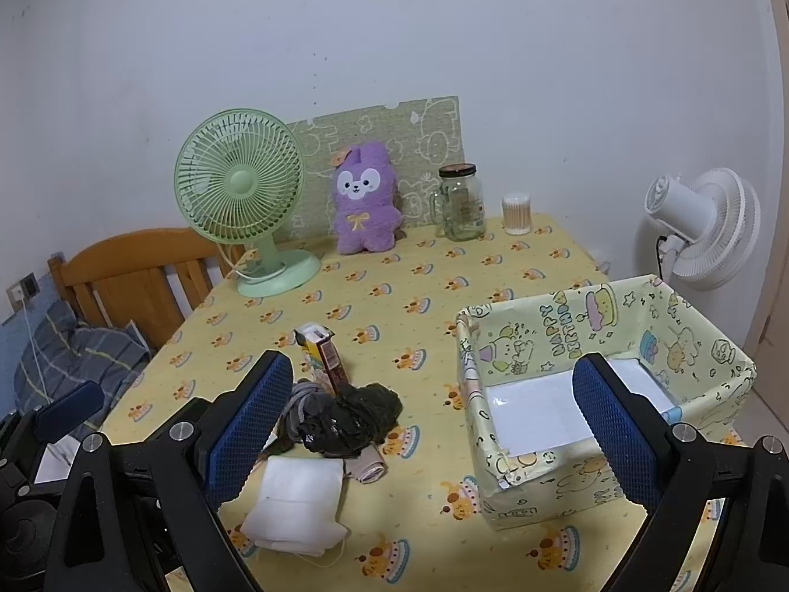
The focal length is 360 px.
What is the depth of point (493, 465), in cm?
15.5
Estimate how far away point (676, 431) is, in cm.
6.4
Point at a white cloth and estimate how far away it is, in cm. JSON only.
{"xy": [293, 515], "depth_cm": 19.3}
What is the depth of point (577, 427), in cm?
25.9
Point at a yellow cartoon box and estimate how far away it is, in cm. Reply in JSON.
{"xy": [523, 339], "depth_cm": 29.7}
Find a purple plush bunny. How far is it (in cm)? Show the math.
Location: (368, 220)
Endpoints: (335, 199), (393, 195)
Span in the image = √((393 - 335)² + (199 - 195)²) = 58 px
Actual span ≈ 11.6 cm
Depth = focal length × actual span / span in the image = 360 × 11.6 / 58 = 72.0 cm
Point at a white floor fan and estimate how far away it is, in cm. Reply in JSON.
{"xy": [711, 217], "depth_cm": 59.4}
